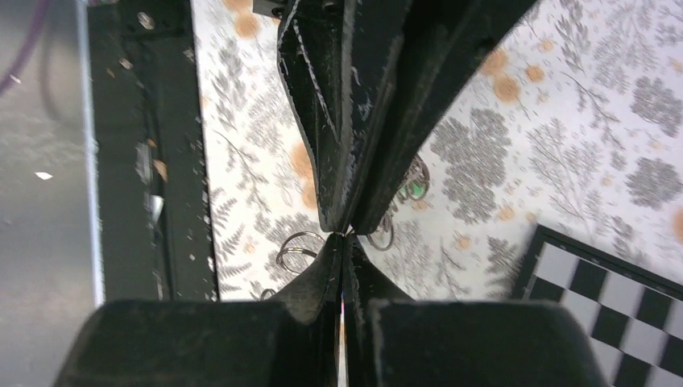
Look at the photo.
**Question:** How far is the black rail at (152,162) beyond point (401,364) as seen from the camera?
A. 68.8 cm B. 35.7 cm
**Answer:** B

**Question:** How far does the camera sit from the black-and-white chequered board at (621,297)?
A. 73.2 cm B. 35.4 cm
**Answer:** B

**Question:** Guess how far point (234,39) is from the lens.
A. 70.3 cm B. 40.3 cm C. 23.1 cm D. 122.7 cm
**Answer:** B

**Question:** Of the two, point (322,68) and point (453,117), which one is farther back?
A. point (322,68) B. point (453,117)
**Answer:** B

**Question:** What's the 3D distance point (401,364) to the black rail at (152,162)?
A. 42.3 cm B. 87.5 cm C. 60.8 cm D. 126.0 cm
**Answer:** A

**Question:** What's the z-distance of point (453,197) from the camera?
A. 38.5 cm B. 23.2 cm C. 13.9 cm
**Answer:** A

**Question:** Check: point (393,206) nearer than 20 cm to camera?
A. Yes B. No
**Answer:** B

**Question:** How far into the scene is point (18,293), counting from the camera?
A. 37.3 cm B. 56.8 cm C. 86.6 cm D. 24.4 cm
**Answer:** A

